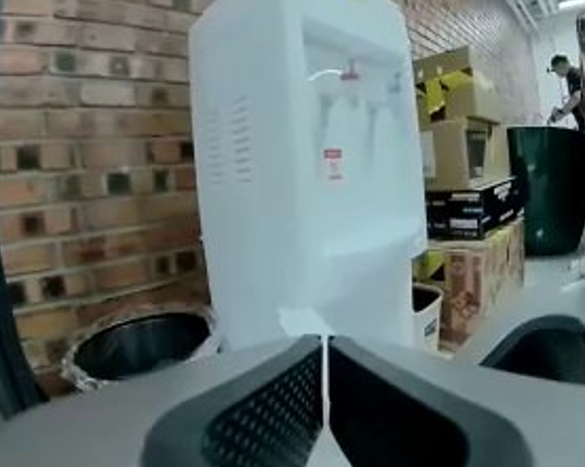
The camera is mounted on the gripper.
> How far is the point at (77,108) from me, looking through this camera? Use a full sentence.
From the lens, the point at (77,108) is about 52.5 centimeters away.
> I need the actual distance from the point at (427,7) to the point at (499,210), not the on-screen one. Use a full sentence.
The straight-line distance between the point at (427,7) and the point at (499,210) is 124.1 centimeters.
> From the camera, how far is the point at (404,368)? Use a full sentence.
From the viewpoint of this photo, the point at (404,368) is 8.7 centimeters away.
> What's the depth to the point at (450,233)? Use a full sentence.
The camera is separated from the point at (450,233) by 99.7 centimeters.
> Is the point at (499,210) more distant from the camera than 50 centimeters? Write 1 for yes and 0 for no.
1
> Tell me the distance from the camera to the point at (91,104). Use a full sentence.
The point at (91,104) appears at a camera distance of 54.0 centimeters.
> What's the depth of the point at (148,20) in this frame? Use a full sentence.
The point at (148,20) is at a depth of 57.5 centimeters.
